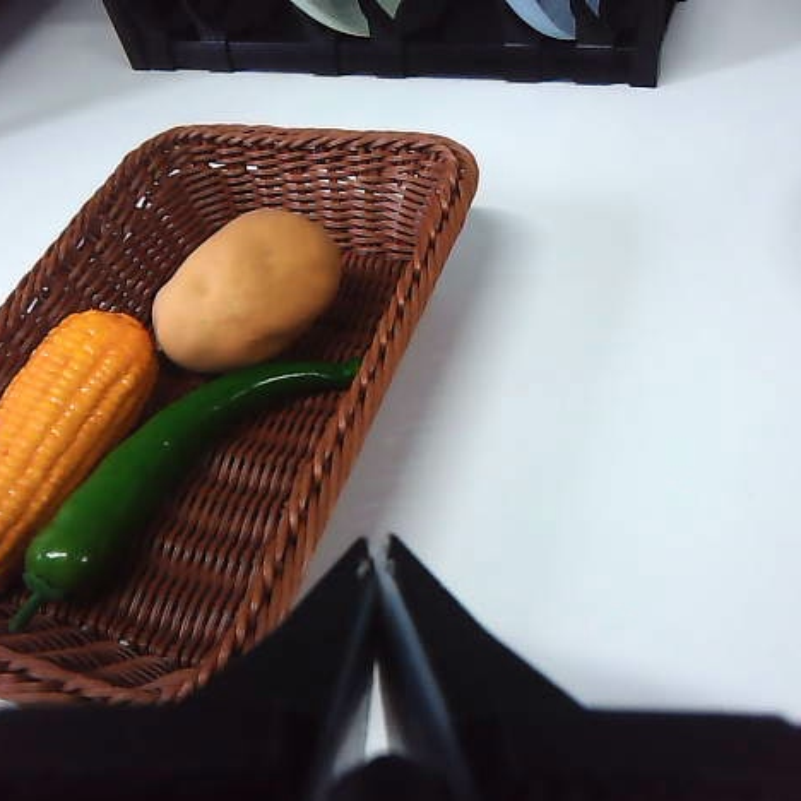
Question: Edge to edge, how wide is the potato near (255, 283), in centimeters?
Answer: 5.7 cm

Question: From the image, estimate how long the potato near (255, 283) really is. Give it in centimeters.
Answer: 8.8 cm

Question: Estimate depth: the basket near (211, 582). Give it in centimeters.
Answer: 30.5 cm

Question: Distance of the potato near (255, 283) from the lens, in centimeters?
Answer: 32.7 cm

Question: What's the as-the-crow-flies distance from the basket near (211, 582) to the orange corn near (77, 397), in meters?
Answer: 0.097 m

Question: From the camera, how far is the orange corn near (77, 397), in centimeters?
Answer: 32.5 cm

